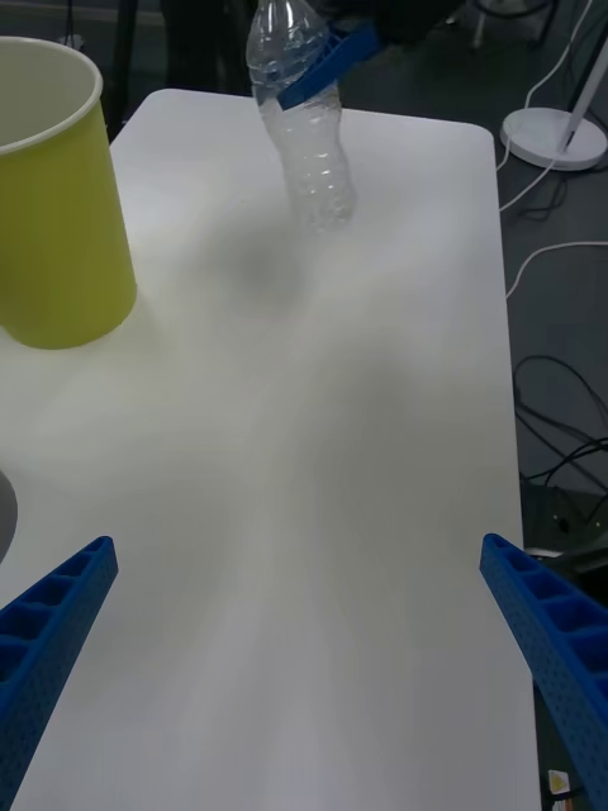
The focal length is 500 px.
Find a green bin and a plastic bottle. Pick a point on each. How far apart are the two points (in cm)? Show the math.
Green bin: pixel (58, 241), depth ≈ 44.0 cm
Plastic bottle: pixel (312, 153), depth ≈ 41.0 cm
Offset in the image plane ≈ 23.3 cm
Depth offset = 44.0 − 41.0 = 3.0 cm
Total distance = √(offset in the image plane² + depth offset²) = √(23.3² + 3.0²) = 23.5 cm
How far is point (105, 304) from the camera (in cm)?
53.1
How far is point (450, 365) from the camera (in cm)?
53.0
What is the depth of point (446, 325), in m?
0.562
